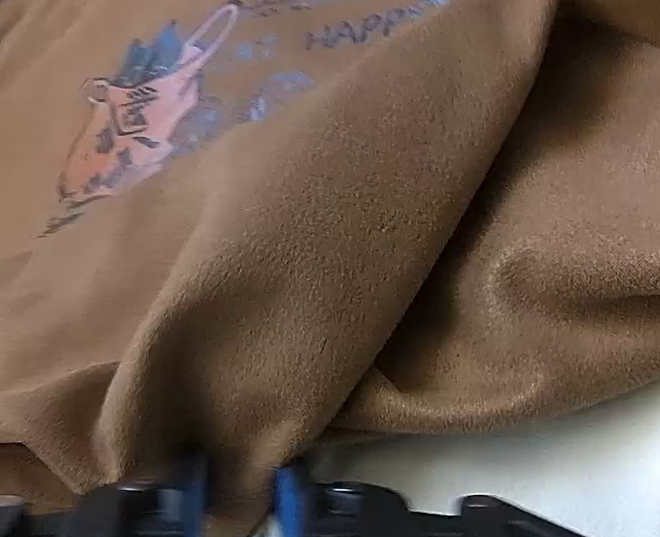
Seen from the camera, the brown T-shirt at column 332, row 184 lies at a depth of 12.9 cm.
Measured from the camera, the spot at column 128, row 378 is 11.8 cm away.
The direct distance between the spot at column 105, row 525 and the brown T-shirt at column 332, row 184 works out to 8.2 cm.
Weighing the spot at column 105, row 525 against the spot at column 616, row 185 for camera distance, the nearer is the spot at column 105, row 525.
The segment joining the spot at column 616, row 185 and the spot at column 128, row 378 has a length of 11.9 cm.
In this image, the depth of the spot at column 399, row 121 is roughly 13.5 cm.
The spot at column 642, row 68 is at a depth of 14.6 cm.
